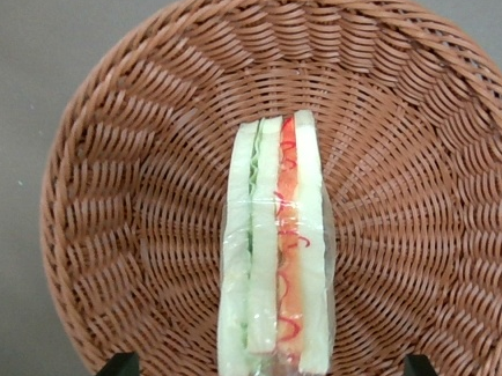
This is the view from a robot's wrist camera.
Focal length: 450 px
Before approaching the basket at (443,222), how far must I move horizontally and vertically to be lined up in cm? Tell me briefly.
Shift it 10.0 centimetres right and 2.8 centimetres up.
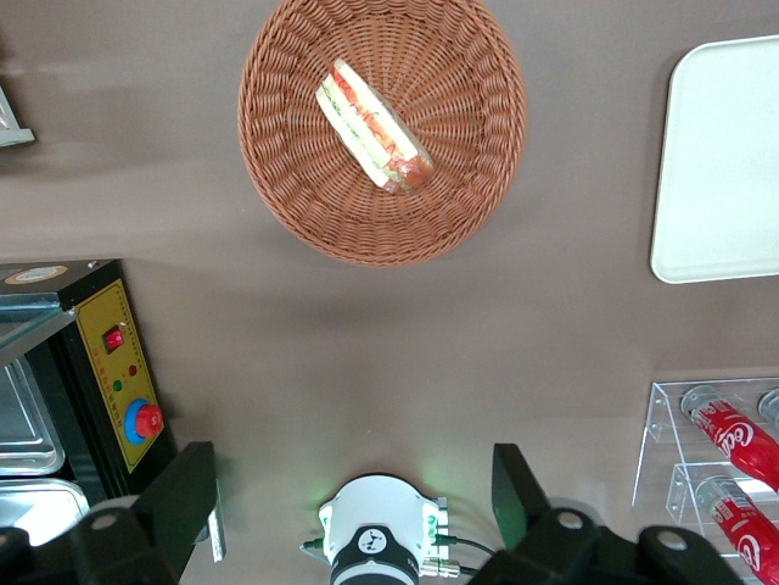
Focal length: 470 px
Before approaching the basket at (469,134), how far must I move horizontally and vertically to be lined up in cm? Tell me briefly.
Shift it 9.8 centimetres right and 17.1 centimetres up.
